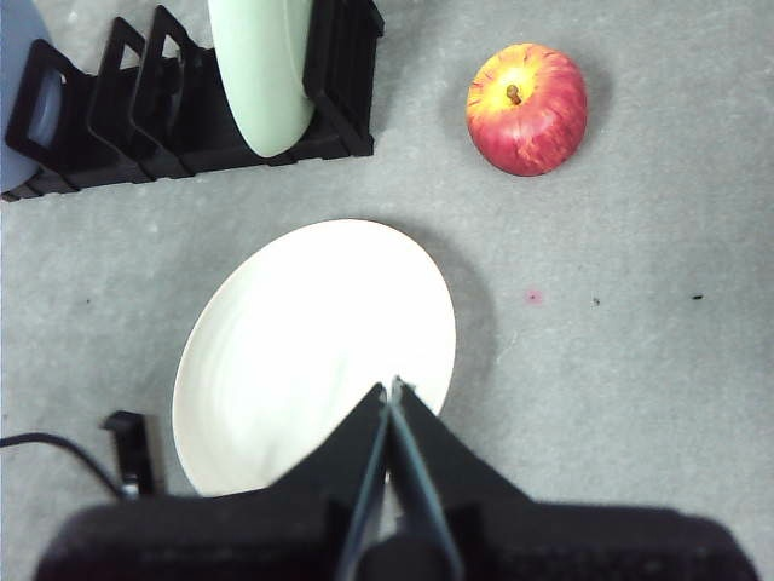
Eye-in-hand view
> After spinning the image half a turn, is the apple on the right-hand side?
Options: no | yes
no
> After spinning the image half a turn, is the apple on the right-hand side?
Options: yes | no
no
